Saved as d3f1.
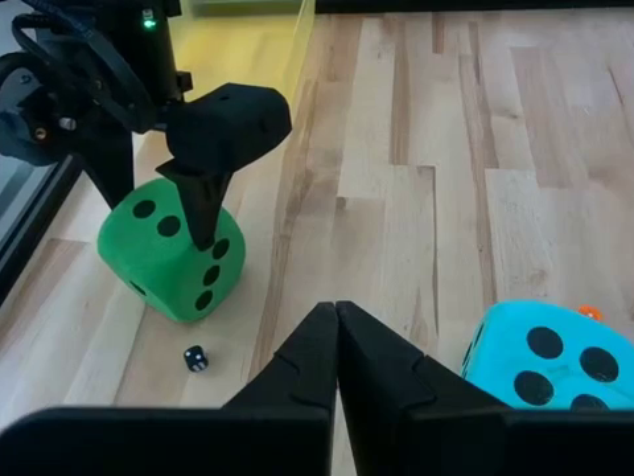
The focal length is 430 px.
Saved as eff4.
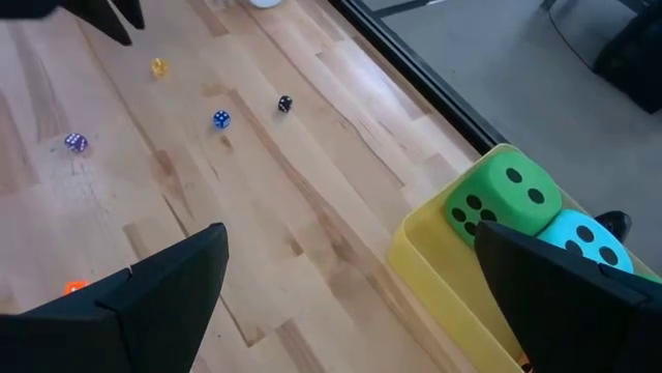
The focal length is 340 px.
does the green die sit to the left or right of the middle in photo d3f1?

Left.

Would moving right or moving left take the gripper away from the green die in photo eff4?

Left.

